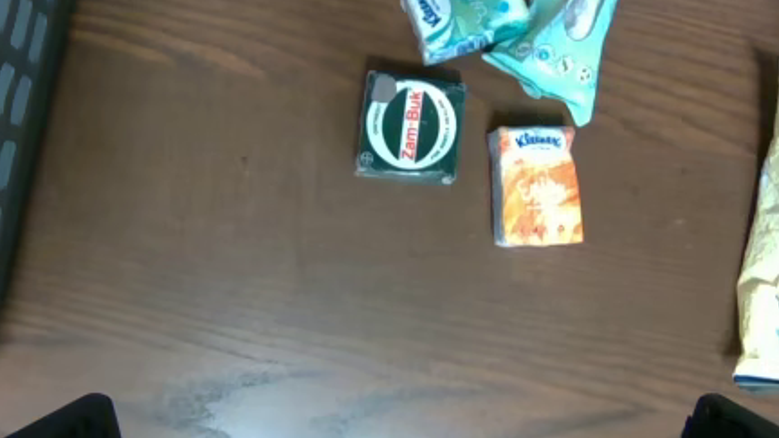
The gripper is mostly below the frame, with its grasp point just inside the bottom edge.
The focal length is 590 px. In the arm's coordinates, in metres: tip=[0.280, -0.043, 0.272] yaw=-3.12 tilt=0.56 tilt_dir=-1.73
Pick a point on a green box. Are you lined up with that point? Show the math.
Green box: at (415, 105)
Going straight down, the gripper lands at: (346, 316)
Gap right in the picture: about 0.039 m
Gap up in the picture: about 0.130 m
Picture right, in the arm's axes = (cos(yaw), sin(yaw)) = (cos(-3.12), sin(-3.12)) = (-1.000, -0.022)
Picture up, in the arm's axes = (-sin(yaw), cos(yaw)) = (0.022, -1.000)
Move = gap right * picture right + gap up * picture up = 0.039 * (-1.000, -0.022) + 0.130 * (0.022, -1.000) = (-0.036, -0.131) m
Goal = tip + move = (0.280, -0.043) + (-0.036, -0.131) = (0.244, -0.174) m
Length of the move = sqrt((-0.036)^2 + (-0.131)^2) = 0.136 m
Lined up (within 0.02 m)? 0.136 >= 0.02, so no
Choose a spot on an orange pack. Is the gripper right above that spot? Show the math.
Orange pack: at (534, 175)
Going straight down, the gripper lands at: (346, 316)
Gap right in the picture: about 0.111 m
Gap up in the picture: about 0.087 m
Picture right, in the arm's axes = (cos(yaw), sin(yaw)) = (cos(-3.12), sin(-3.12)) = (-1.000, -0.022)
Picture up, in the arm's axes = (-sin(yaw), cos(yaw)) = (0.022, -1.000)
Move = gap right * picture right + gap up * picture up = 0.111 * (-1.000, -0.022) + 0.087 * (0.022, -1.000) = (-0.109, -0.089) m
Goal = tip + move = (0.280, -0.043) + (-0.109, -0.089) = (0.171, -0.132) m
Length of the move = sqrt((-0.109)^2 + (-0.089)^2) = 0.141 m
Lined up (within 0.02 m)? 0.141 >= 0.02, so no
